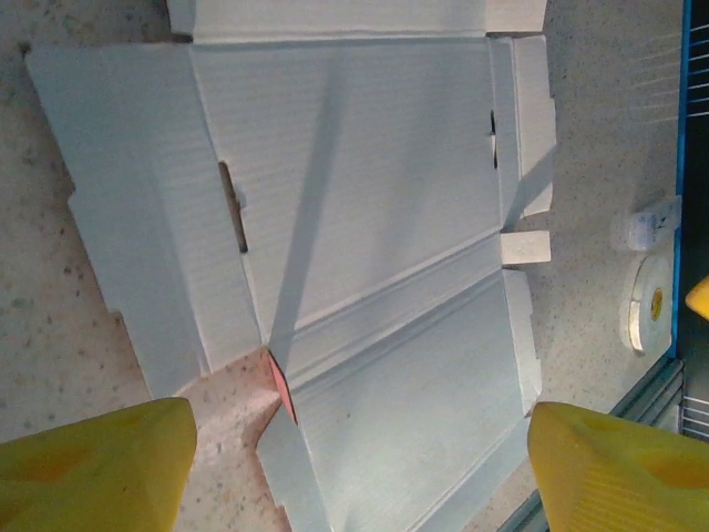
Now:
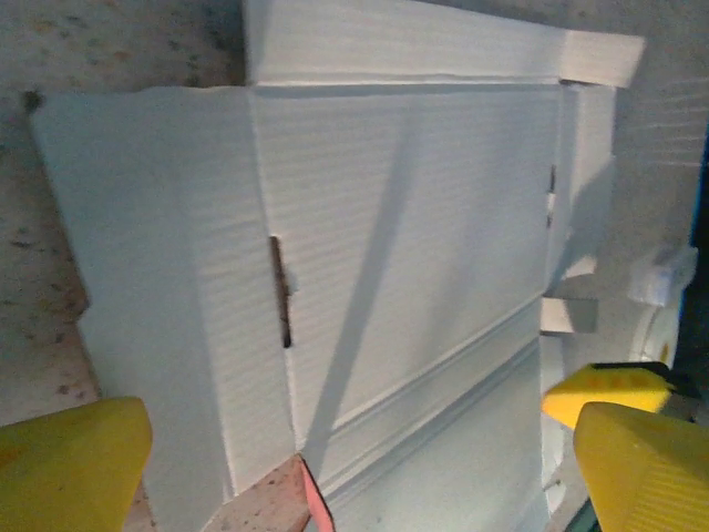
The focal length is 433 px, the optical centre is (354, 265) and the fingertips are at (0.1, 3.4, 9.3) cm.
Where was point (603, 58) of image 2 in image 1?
[519, 8]
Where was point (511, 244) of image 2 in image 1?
[455, 180]
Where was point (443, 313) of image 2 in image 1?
[393, 236]
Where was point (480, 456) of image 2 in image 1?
[449, 370]
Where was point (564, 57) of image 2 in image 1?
[486, 12]
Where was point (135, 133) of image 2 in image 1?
[103, 78]
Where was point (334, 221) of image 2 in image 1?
[273, 150]
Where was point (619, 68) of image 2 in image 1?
[535, 15]
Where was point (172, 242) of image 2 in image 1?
[137, 160]
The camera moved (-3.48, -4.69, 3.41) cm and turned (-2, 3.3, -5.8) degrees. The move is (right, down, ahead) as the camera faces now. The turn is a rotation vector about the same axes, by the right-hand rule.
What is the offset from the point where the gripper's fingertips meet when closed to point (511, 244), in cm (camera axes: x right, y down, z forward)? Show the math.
In image 1: (455, 180)
Lens distortion: small
With the camera's turn undone = (455, 180) rotated by (2, -3.3, 5.8) degrees = (438, 175)
Parallax in x = 438 - 511 = -73 px
Pixels from centre = 438 - 354 = 84 px
Depth = (focal length × move right - pixels from centre × move ahead) / parallax = (433 × (-3.48) - 84 × 3.41) / (-73) = (-1506.84 - 286.44) / (-73) = -1793.28 / (-73) = 24.6 cm
Right of the camera = (x - centre x) × depth / focal length = (511 - 354) × 24.6 / 433 = 8.9 cm
Down from the camera = (y - centre y) × depth / focal length = (244 - 265) × 24.6 / 433 = -1.2 cm
Offset = (right, down, depth) - fingertips = (8.9, -1.2, 24.6) - (0.1, 3.4, 9.3) = (8.8, -4.6, 15.3) cm
If I closed now, would that point be between the fingertips? no
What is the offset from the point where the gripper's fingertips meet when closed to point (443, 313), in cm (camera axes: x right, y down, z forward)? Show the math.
In image 1: (393, 236)
Lens distortion: small
With the camera's turn undone = (393, 236) rotated by (2, -3.3, 5.8) degrees = (372, 224)
Parallax in y = 224 - 313 = -89 px
Pixels from centre = 224 - 265 = -41 px
Depth = (focal length × move down - pixels from centre × move ahead) / parallax = (433 × (-4.69) - (-41) × 3.41) / (-89) = (-2030.77 - (-139.81)) / (-89) = -1890.96 / (-89) = 21.2 cm
Right of the camera = (x - centre x) × depth / focal length = (443 - 354) × 21.2 / 433 = 4.4 cm
Down from the camera = (y - centre y) × depth / focal length = (313 - 265) × 21.2 / 433 = 2.4 cm
Offset = (right, down, depth) - fingertips = (4.4, 2.4, 21.2) - (0.1, 3.4, 9.3) = (4.3, -1.0, 11.9) cm
If I closed now, would that point be between the fingertips? no
